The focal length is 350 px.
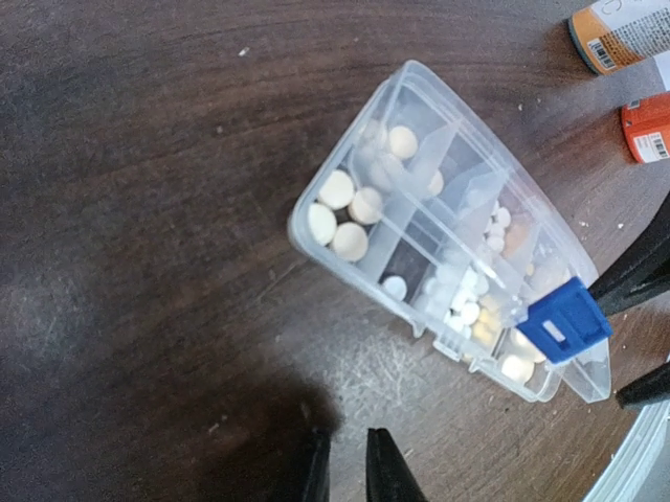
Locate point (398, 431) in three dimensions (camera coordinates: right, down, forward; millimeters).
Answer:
(19, 60, 114)

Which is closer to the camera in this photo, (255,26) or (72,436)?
(72,436)

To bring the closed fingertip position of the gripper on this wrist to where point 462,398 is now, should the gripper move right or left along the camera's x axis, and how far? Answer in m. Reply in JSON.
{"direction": "right", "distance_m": 0.045}

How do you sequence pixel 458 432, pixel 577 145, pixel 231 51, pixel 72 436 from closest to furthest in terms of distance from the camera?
pixel 72 436 < pixel 231 51 < pixel 458 432 < pixel 577 145

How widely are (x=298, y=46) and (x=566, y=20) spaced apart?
0.760 ft

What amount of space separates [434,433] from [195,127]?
13.3cm

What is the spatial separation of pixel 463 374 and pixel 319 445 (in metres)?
0.067

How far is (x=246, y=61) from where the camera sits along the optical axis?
96 millimetres

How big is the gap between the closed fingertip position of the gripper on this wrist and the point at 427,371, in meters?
0.041

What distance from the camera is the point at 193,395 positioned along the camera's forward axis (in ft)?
0.288

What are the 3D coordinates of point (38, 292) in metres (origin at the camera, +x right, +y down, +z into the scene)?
(-0.083, 0.008, 0.071)

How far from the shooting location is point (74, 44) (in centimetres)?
7.3

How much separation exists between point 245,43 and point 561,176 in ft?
0.535

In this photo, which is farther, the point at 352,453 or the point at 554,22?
the point at 554,22

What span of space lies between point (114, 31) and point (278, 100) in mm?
61

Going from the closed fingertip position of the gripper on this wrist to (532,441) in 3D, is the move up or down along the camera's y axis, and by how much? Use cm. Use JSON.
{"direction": "down", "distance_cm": 4.0}

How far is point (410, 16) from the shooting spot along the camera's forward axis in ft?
0.405

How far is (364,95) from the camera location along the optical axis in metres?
0.112

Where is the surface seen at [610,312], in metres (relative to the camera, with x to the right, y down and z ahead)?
(0.094, 0.018, 0.099)

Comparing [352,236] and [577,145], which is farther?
[577,145]

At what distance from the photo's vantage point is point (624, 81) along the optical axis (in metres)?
0.228

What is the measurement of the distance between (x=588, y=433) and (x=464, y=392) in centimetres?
13.8

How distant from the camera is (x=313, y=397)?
0.335 feet

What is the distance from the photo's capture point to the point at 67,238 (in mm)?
75

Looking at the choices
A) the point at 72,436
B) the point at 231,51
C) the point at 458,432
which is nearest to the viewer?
the point at 72,436

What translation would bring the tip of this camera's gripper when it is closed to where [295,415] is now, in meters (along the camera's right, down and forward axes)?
(-0.016, -0.006, 0.007)

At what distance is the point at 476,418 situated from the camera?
0.425 ft
